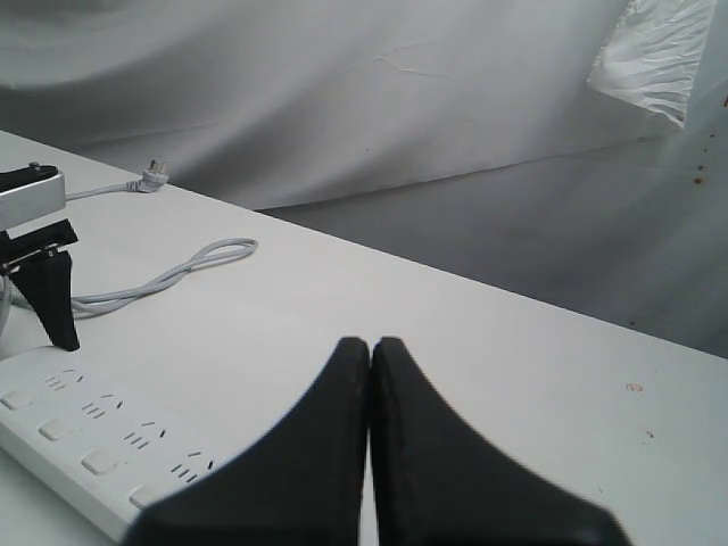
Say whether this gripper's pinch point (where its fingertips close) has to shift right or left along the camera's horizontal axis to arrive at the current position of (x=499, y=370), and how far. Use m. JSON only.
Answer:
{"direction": "right", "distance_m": 0.128}

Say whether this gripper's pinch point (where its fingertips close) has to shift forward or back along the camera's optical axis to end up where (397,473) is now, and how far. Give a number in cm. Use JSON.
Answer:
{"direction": "back", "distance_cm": 5.3}

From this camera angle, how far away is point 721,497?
420 mm

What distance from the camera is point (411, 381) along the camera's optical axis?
0.096m

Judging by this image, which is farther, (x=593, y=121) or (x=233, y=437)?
(x=593, y=121)

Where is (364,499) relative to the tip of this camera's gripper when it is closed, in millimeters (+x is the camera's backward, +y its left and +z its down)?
(-252, 1, 131)

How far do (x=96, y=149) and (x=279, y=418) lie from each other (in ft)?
3.103

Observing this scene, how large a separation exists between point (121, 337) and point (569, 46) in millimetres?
721

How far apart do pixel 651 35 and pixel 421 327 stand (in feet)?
1.686

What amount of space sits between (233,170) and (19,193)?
75.3 centimetres

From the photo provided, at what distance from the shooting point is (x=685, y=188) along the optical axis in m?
0.842

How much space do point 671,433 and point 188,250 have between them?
531 millimetres

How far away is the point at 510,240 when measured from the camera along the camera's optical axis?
951mm

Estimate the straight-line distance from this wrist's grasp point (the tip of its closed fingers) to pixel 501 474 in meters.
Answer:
0.056

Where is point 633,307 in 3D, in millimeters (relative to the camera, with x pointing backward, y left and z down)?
(-912, -434, 93)

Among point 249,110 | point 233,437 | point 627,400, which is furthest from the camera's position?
point 249,110

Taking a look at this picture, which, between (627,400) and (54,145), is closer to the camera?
(627,400)

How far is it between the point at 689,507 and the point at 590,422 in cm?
9.4

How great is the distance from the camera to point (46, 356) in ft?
1.347

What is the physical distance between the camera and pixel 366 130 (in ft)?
3.175

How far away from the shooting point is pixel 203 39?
1.005 metres

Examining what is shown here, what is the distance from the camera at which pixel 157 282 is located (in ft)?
1.901

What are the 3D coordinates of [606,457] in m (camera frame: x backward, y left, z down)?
(-0.443, -0.190, 0.163)

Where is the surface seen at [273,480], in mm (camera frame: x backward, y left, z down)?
(-63, 10, 26)

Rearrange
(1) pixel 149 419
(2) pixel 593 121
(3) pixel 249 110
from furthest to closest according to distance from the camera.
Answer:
1. (3) pixel 249 110
2. (2) pixel 593 121
3. (1) pixel 149 419

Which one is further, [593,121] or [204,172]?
[204,172]

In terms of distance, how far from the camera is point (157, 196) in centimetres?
82.1
